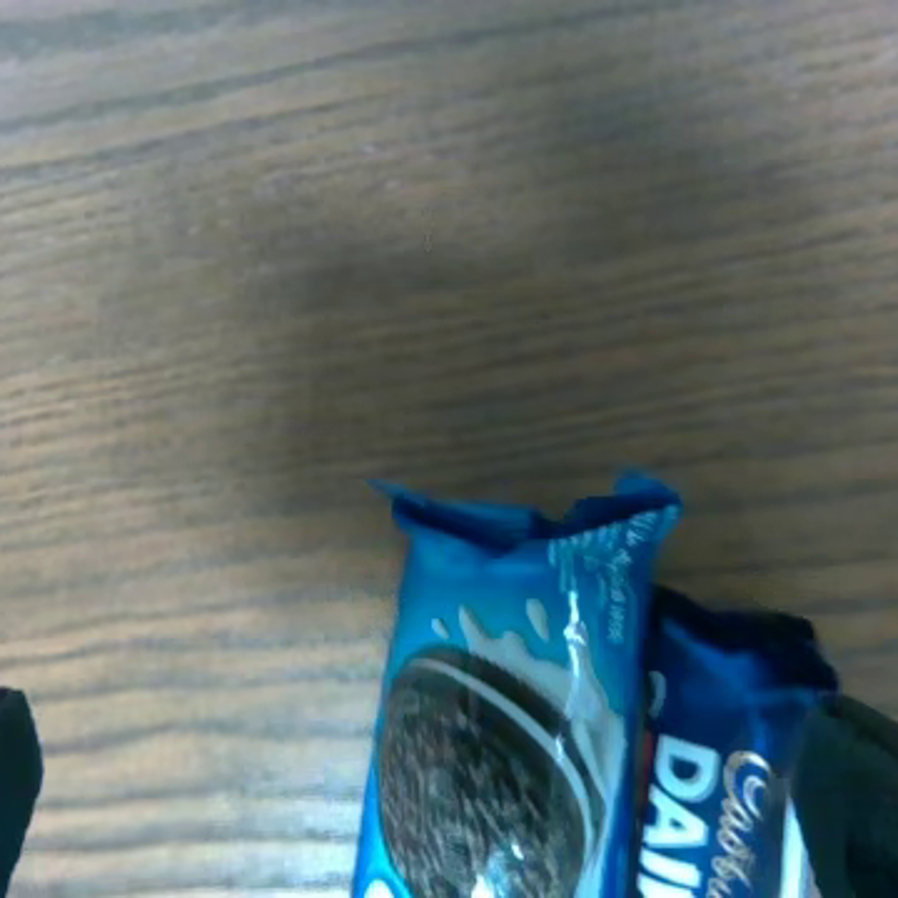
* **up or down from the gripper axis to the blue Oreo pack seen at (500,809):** down
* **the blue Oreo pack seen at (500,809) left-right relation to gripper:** right
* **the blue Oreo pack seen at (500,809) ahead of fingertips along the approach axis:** 1.6 cm
